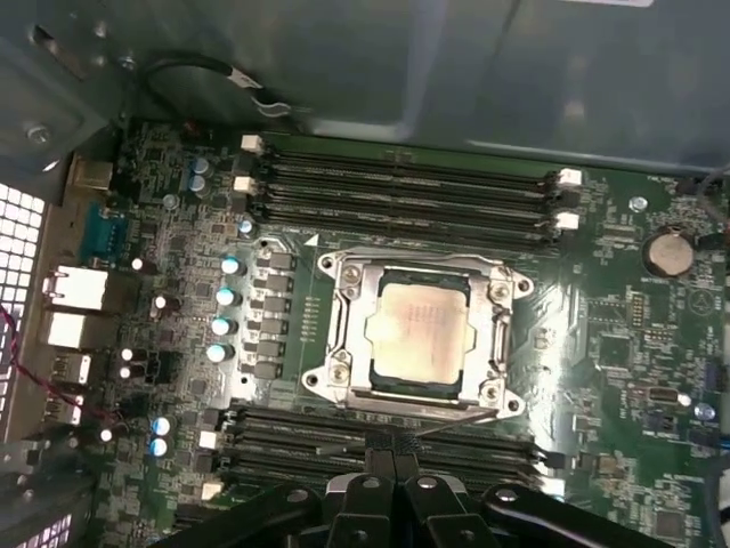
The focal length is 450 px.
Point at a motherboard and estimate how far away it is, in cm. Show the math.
Position in the image: (350, 296)
Opposite edges: (120, 333), (722, 335)
Size in the image = sqrt((722 - 120)^2 + (335 - 333)^2) = 602 px
Actual size: about 29.1 cm
Distance from the camera = focal length * actual size / size in the image = 450 * 29.1 / 602 = 21.8 cm
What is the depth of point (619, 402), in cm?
21.1
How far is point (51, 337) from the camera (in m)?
0.192
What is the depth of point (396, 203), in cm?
22.1
